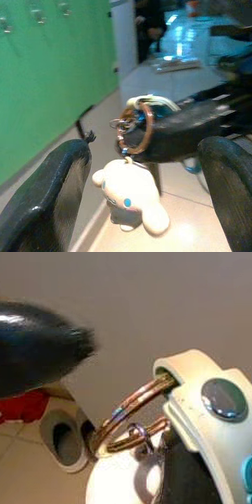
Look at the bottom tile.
the depth at the white-and-teal strap at column 227, row 424? In cm, please. Just the number. 7.1
For this photo, is point column 33, row 339 or point column 199, row 256 closer to the camera? point column 33, row 339
Checking: how far is point column 62, row 334 from my camera right now? In cm, please. Just the number. 11.5
Give the depth of point column 136, row 493 relative to the camera. In cm, please. Just the number. 10.3
For point column 80, row 345 and point column 238, row 257, whose distance to the camera is larger? point column 238, row 257
For this image, determine the depth of point column 216, row 279. In cm, please. Just the number. 53.9
